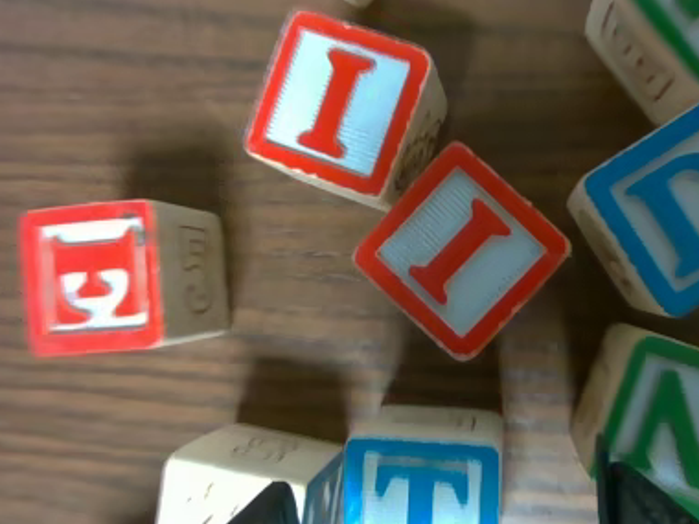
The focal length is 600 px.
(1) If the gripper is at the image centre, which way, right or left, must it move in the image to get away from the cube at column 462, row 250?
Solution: Left.
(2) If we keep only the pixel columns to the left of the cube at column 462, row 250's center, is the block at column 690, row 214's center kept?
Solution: No.
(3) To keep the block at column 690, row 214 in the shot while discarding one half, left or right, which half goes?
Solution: Left.
